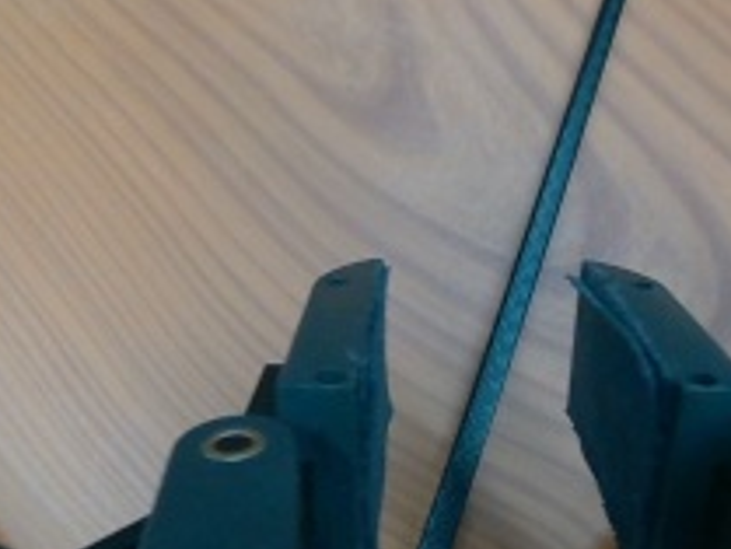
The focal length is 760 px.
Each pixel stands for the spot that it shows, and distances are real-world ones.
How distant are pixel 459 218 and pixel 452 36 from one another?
44 millimetres

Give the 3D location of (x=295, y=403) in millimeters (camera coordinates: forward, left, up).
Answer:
(75, 7, -13)

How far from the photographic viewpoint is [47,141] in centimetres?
16.6

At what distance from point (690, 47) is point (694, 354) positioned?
11.9 cm

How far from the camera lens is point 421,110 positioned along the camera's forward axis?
6.56 inches

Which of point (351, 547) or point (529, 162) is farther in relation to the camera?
point (529, 162)

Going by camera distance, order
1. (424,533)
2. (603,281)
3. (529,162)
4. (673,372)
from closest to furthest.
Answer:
1. (673,372)
2. (603,281)
3. (424,533)
4. (529,162)

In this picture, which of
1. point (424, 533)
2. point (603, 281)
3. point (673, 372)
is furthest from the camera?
point (424, 533)

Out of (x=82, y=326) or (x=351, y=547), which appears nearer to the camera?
(x=351, y=547)

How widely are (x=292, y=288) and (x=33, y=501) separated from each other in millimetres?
62

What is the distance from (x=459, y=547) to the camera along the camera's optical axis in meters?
0.138

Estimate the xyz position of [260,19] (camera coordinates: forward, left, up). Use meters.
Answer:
(0.174, 0.023, 0.057)

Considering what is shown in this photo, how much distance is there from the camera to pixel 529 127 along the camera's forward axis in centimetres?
16.5

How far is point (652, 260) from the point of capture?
0.155 meters

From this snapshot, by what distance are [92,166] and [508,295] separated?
0.091 meters

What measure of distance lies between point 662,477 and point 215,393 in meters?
0.095

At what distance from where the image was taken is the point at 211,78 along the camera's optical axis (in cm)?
17.0

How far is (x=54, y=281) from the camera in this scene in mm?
156

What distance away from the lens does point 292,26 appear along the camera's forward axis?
0.174 meters

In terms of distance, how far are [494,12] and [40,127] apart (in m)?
0.103

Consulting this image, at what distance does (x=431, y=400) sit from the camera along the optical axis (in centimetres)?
14.6

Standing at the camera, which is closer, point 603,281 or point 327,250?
point 603,281

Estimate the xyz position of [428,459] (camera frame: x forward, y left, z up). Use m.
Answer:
(0.143, -0.012, -0.035)
